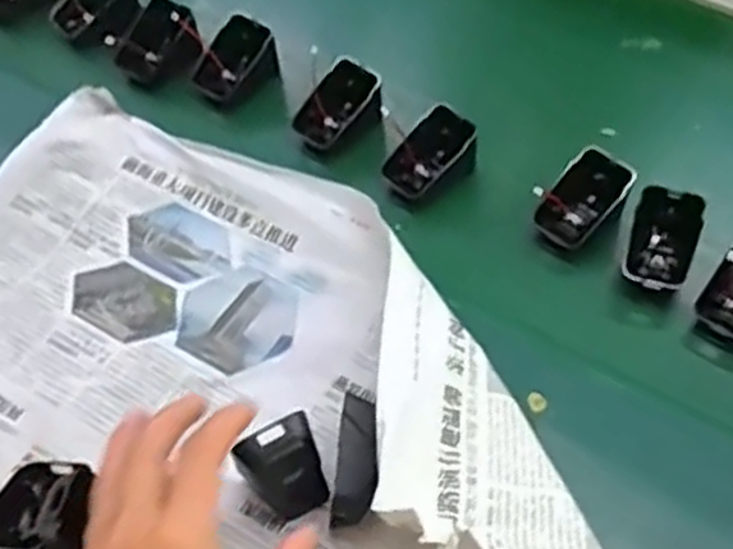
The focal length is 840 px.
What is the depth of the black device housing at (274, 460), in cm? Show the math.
Endpoints: (263, 426), (305, 515)
Real span ≈ 5.3 cm
Apparent span = √((305 − 263)² + (515 − 426)²) = 98 px
Distance = focal length × real span / apparent span = 840 × 5.3 / 98 = 45.4 cm
